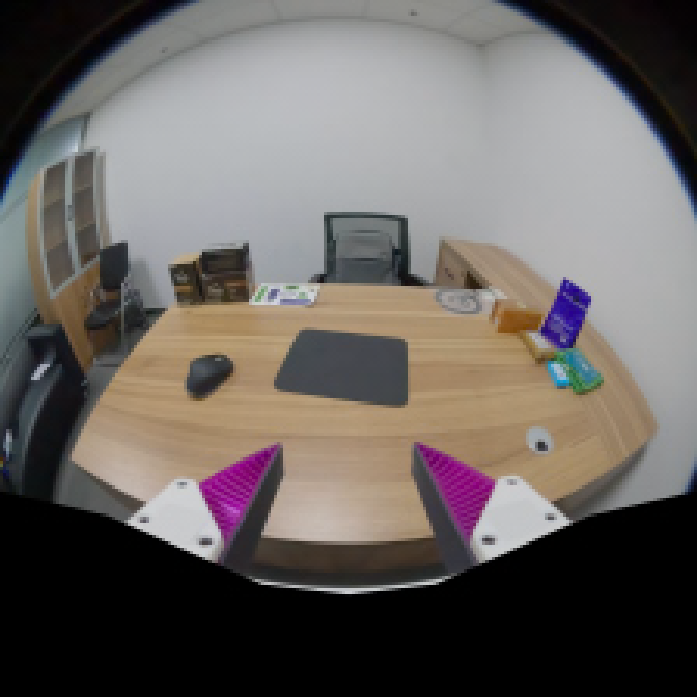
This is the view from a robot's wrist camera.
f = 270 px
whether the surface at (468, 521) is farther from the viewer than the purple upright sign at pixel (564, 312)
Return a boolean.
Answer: False
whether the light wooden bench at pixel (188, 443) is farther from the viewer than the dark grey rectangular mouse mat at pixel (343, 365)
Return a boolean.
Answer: False
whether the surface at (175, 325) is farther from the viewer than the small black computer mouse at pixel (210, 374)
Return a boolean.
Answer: True
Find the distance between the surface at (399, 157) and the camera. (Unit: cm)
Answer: 147cm.
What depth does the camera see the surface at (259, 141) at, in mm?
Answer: 1363mm.
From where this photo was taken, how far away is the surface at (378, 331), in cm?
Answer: 67cm.
